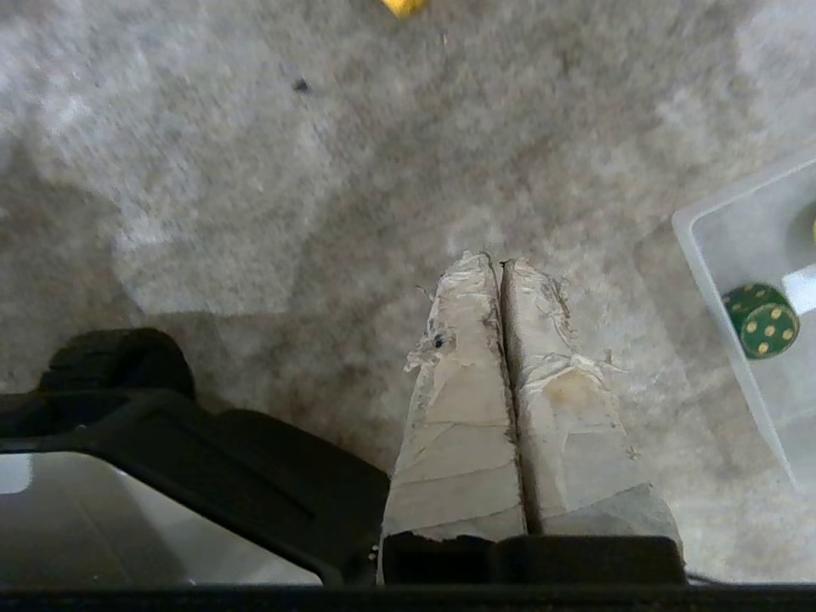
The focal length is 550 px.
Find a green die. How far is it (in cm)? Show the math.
Pixel: (759, 308)
Edges: (749, 284), (778, 354)
Span in the image = √((778 − 749)² + (354 − 284)²) = 76 px
Actual span ≈ 6.2 cm
Depth = focal length × actual span ÷ span in the image = 550 × 6.2 ÷ 76 = 44.9 cm
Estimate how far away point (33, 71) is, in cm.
47.7
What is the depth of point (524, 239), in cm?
49.2
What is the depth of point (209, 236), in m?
0.510
